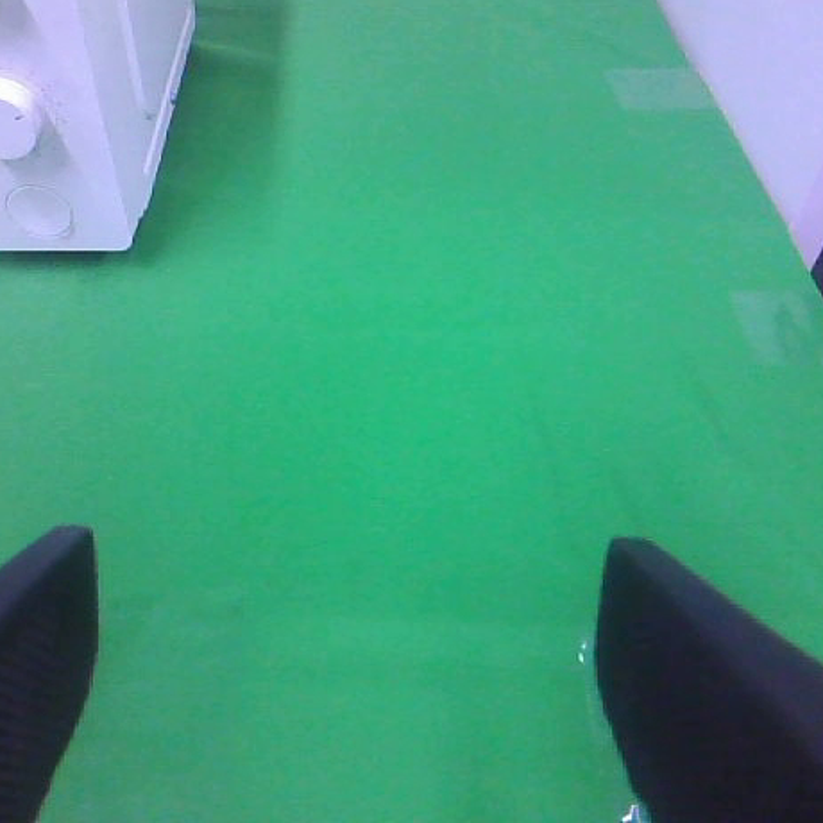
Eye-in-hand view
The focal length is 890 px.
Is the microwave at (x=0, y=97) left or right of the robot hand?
left
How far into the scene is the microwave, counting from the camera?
around 42.6 centimetres
